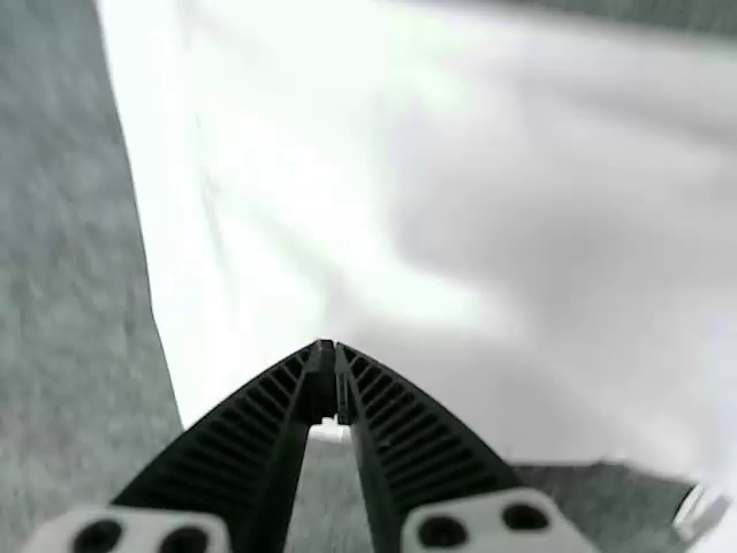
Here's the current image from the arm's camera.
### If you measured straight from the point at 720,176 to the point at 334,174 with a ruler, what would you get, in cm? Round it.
11 cm

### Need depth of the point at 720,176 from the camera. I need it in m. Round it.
0.14 m

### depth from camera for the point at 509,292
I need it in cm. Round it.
16 cm

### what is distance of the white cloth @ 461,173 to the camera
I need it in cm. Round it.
15 cm

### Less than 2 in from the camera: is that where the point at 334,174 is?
no

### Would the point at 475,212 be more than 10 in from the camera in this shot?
no

